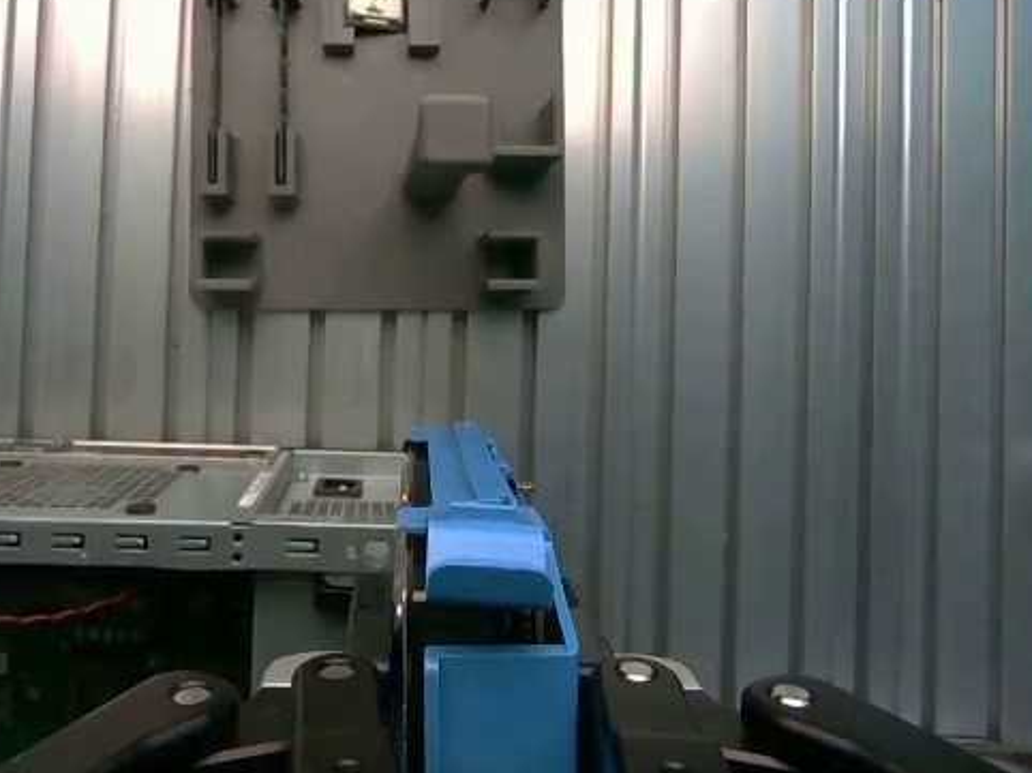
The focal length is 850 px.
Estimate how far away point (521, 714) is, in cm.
11.0
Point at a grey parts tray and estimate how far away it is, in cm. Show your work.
Pixel: (380, 63)
Edge pixels: (193, 114), (562, 114)
Apparent span = 562 - 193 = 369 px
Physical span: about 19.8 cm
Depth = focal length * physical span / apparent span = 850 * 19.8 / 369 = 45.6 cm
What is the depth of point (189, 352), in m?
0.466
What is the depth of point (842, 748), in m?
0.094
